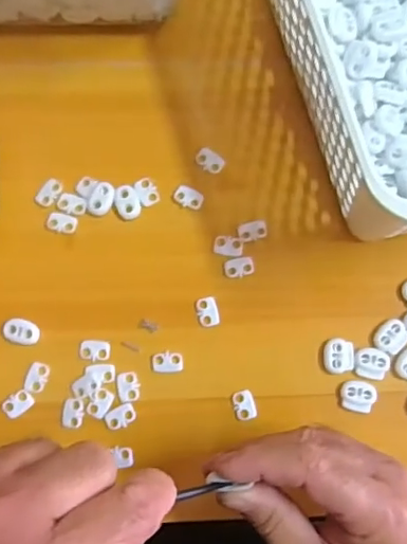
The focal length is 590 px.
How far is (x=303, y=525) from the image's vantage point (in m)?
0.271

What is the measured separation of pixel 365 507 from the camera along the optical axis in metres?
0.248

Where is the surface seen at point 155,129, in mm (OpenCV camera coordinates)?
(-31, -93, 408)

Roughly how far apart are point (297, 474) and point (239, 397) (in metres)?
0.116

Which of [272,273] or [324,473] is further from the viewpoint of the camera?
[272,273]

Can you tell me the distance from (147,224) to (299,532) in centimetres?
21.3

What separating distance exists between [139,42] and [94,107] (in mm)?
54

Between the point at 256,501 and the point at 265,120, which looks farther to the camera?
the point at 265,120

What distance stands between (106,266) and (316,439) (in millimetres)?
183

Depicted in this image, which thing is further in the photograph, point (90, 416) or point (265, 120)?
point (265, 120)

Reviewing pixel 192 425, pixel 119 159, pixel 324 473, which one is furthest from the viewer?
pixel 119 159

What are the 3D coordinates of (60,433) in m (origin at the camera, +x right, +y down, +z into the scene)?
(-0.088, 0.100, 0.366)

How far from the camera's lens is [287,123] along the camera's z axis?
15.88 inches

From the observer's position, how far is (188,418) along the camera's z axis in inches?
14.44

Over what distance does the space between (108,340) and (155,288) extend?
4.5cm

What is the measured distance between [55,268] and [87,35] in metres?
0.160

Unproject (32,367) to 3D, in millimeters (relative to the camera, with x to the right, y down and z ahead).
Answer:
(-107, 60, 374)

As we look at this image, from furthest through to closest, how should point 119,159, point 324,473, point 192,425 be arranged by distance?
point 119,159
point 192,425
point 324,473

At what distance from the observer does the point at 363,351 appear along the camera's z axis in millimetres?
367

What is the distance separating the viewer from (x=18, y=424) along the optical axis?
368mm

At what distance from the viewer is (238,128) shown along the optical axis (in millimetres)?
405

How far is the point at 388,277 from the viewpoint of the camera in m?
0.380

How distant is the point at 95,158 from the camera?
40.5 centimetres
